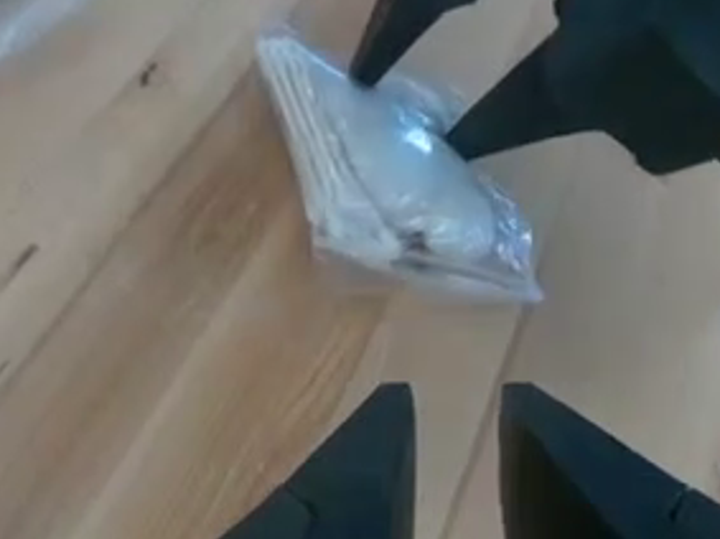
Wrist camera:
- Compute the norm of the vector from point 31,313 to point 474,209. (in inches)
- Roughly 5.5 in.
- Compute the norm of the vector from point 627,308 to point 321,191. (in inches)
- Roughly 5.1 in.
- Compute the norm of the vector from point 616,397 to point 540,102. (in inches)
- Roughly 4.2 in.
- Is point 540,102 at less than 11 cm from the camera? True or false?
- false
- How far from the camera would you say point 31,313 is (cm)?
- Around 21.6 cm.
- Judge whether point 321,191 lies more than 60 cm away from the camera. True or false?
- false
